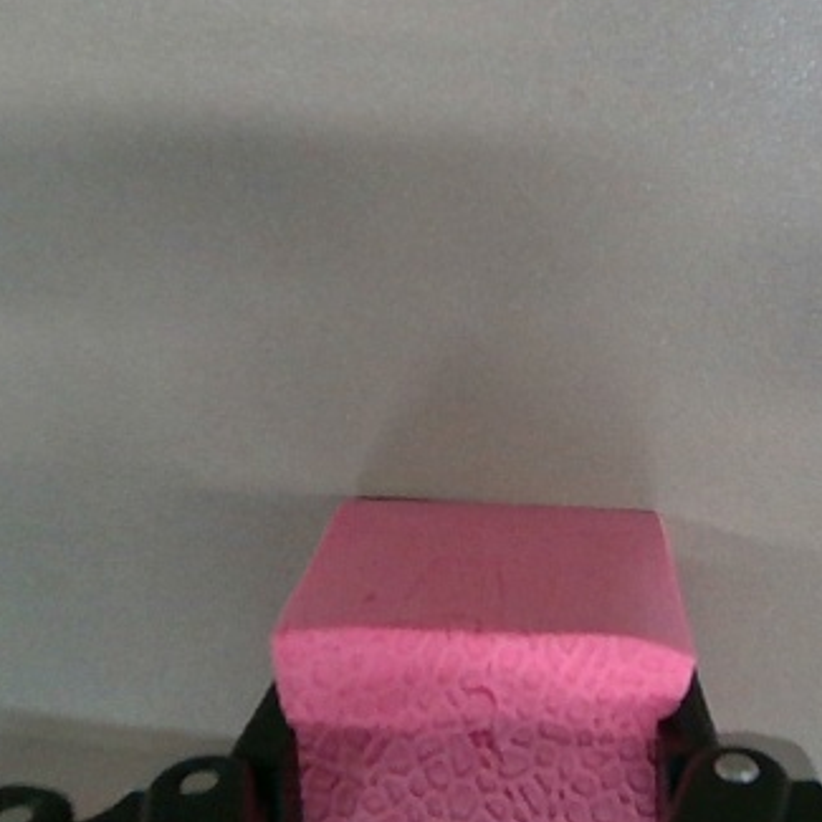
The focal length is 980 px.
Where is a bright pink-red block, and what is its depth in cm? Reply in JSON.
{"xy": [484, 663], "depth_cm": 12.9}
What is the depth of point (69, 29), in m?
0.168
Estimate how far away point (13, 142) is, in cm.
17.4
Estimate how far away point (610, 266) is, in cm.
17.3
